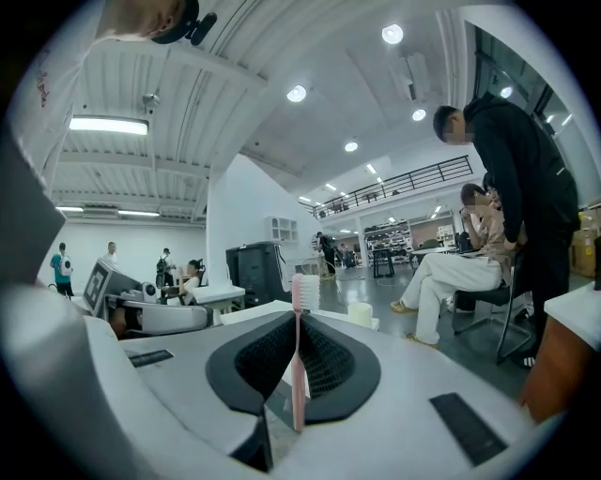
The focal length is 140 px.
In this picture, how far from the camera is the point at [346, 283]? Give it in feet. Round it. 11 ft
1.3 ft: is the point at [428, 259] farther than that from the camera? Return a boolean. true
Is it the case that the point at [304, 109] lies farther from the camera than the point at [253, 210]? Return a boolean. true
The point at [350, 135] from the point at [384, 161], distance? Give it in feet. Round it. 7 ft
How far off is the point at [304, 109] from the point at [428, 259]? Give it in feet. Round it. 18 ft
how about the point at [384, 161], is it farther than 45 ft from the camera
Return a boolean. false
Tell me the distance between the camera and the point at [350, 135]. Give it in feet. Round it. 16 ft
